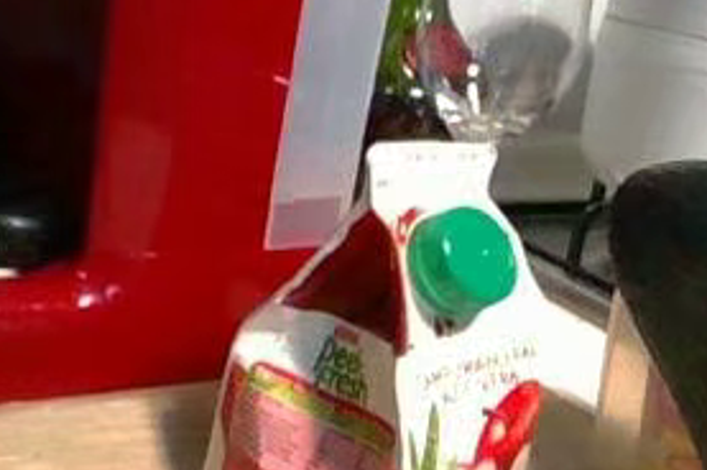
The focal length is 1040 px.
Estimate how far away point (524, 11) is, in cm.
49.2
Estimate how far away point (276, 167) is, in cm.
36.8
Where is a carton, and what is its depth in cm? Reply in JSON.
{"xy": [379, 412], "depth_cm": 26.6}
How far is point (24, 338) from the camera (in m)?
0.33
